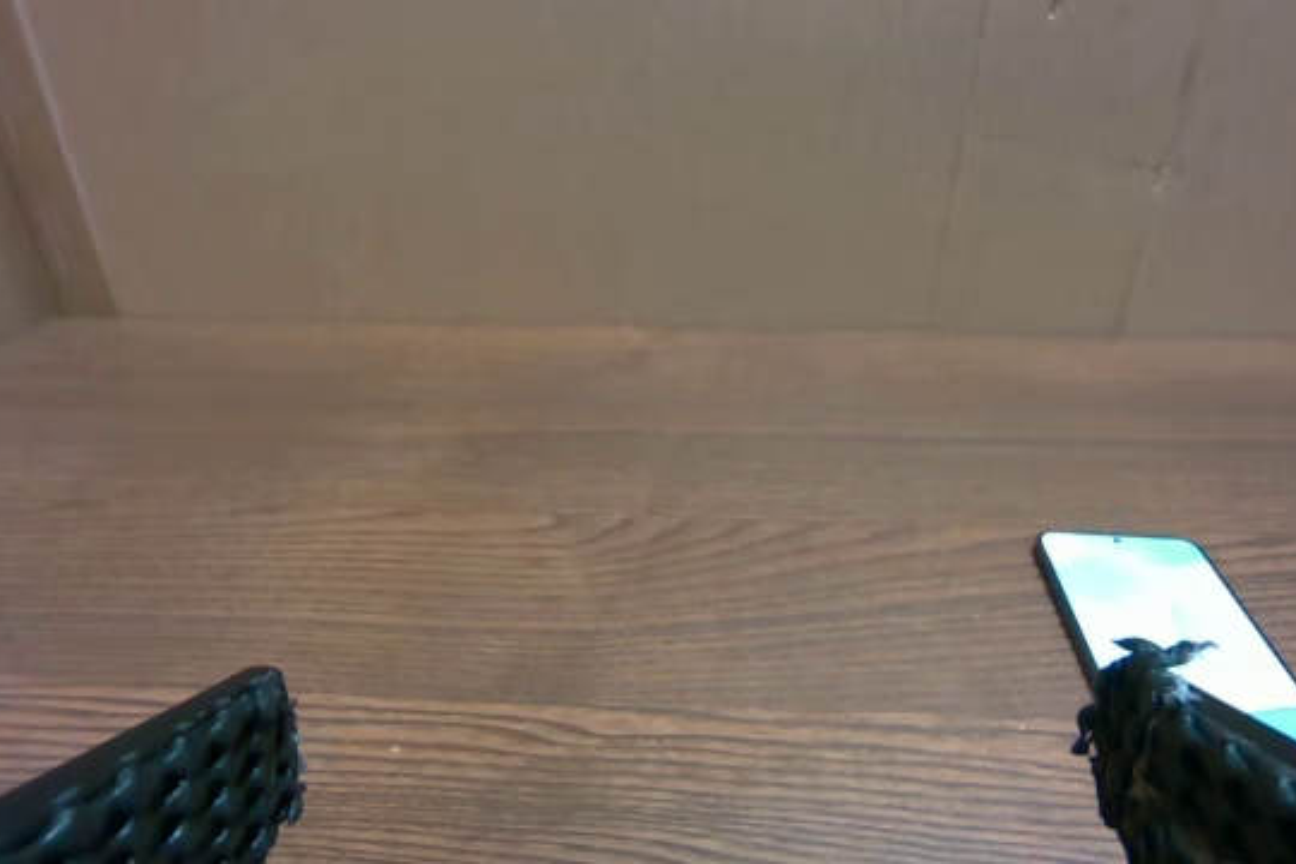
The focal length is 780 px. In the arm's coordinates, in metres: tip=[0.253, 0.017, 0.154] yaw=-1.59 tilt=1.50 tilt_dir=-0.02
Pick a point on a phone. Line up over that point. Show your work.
Phone: at (1138, 586)
Where the gripper would land: below the picture
Offset right in the picture ~ 0.209 m
Offset up in the picture ~ 0.199 m
Picture right, in the arm's axes = (cos(yaw), sin(yaw)) = (cos(-1.59), sin(-1.59)) = (-0.019, -1.000)
Picture up, in the arm's axes = (-sin(yaw), cos(yaw)) = (1.000, -0.019)
Move = offset right * picture right + offset up * picture up = 0.209 * (-0.019, -1.000) + 0.199 * (1.000, -0.019) = (0.195, -0.213) m
New position = tip + move = (0.253, 0.017) + (0.195, -0.213) = (0.448, -0.196) m
Length of the move = sqrt(0.195**2 + (-0.213)**2) = 0.289 m
Lined up to begin with (within 0.02 m)? 0.289 >= 0.02, so no
